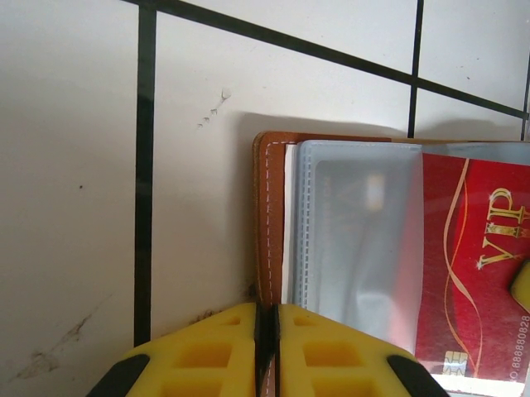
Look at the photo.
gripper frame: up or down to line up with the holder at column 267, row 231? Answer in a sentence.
In the gripper frame, pointing straight at the holder at column 267, row 231 requires the gripper to move up.
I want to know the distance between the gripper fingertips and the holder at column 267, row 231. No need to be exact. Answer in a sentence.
The separation between the fingertips and the holder at column 267, row 231 measures 1 in.
